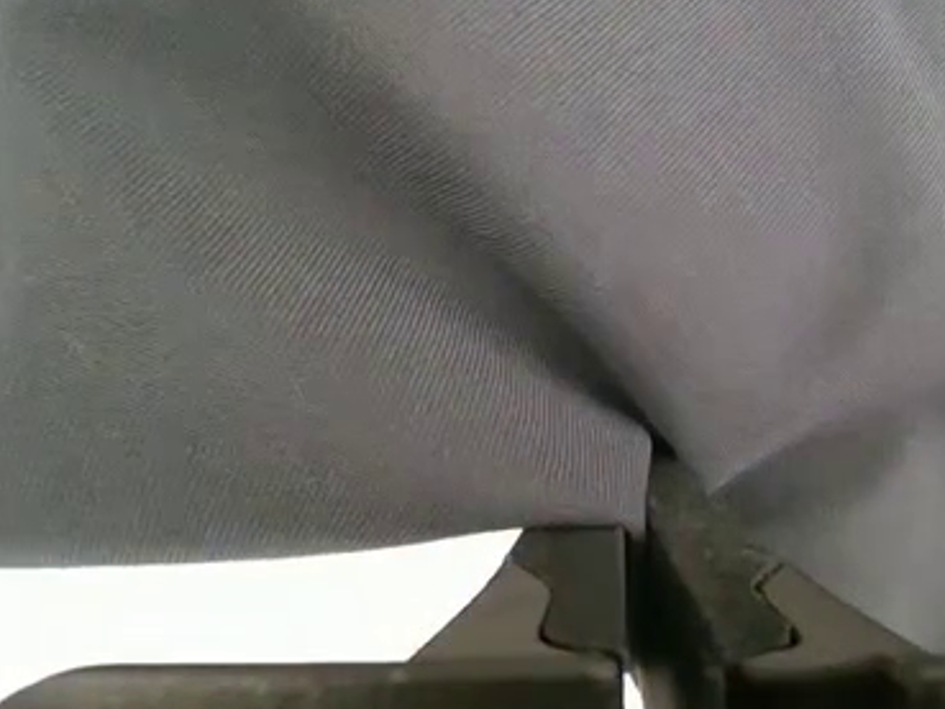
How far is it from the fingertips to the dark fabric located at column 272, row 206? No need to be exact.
From the end effector fingertips to the dark fabric located at column 272, row 206 it is 0.06 metres.
